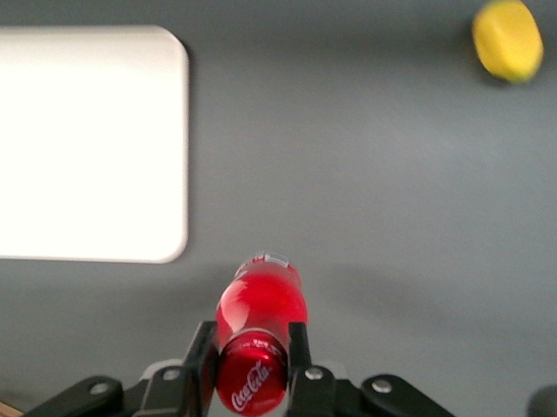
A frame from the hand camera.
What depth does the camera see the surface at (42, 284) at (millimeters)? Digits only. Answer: 469
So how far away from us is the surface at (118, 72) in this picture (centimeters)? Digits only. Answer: 45.4
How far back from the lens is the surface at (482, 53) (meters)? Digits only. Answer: 0.424
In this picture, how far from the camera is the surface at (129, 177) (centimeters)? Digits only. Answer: 45.9
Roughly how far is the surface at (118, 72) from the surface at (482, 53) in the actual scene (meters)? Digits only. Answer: 0.409
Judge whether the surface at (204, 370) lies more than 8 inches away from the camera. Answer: No.
